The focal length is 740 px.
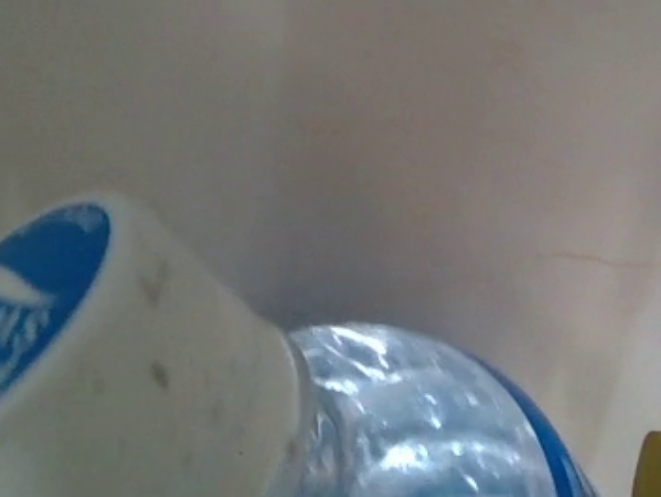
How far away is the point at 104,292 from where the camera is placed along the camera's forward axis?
0.061m

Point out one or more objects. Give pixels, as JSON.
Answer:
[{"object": "white-capped bottle", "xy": [117, 403]}]

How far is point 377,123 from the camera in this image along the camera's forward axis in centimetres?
10.0

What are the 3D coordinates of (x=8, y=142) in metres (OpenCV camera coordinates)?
(-0.036, -0.012, 0.083)

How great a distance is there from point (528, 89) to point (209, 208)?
50mm

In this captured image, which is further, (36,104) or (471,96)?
(471,96)

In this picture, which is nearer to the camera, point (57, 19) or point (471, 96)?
point (57, 19)

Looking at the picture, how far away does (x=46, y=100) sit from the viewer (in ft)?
0.270

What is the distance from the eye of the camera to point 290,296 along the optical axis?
0.106 m

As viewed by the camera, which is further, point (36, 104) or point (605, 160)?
point (605, 160)

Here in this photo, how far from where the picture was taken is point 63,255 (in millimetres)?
66

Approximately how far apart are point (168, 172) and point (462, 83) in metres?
0.043

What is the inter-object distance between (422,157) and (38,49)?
0.053 m

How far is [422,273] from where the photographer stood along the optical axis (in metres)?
0.115

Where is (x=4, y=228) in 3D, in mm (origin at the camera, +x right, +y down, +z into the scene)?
(-38, -2, 87)

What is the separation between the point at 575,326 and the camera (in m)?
0.134

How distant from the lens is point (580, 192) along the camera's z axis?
0.121 meters

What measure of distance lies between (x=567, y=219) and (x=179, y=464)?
0.080m
